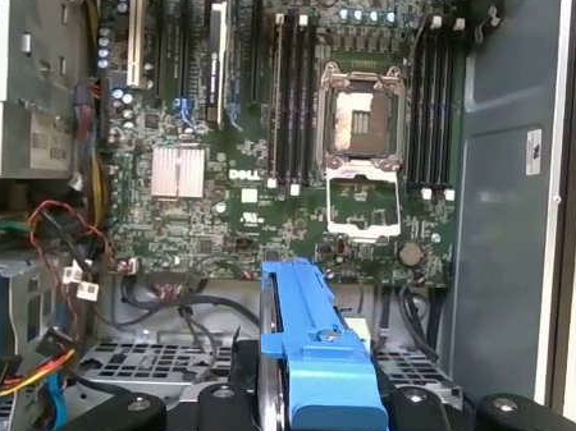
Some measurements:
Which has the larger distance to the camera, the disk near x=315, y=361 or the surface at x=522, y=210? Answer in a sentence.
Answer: Of the disk near x=315, y=361 and the surface at x=522, y=210, the one with the larger depth is the surface at x=522, y=210.
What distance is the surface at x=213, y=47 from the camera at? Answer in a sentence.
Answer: The distance from the camera to the surface at x=213, y=47 is 369 mm.
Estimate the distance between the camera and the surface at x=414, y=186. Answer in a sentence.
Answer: Measured from the camera, the surface at x=414, y=186 is 459 mm away.
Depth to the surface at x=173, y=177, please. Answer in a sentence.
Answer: In camera coordinates, the surface at x=173, y=177 has a depth of 434 mm.
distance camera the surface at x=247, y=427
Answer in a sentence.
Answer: The camera sees the surface at x=247, y=427 at a depth of 96 mm.
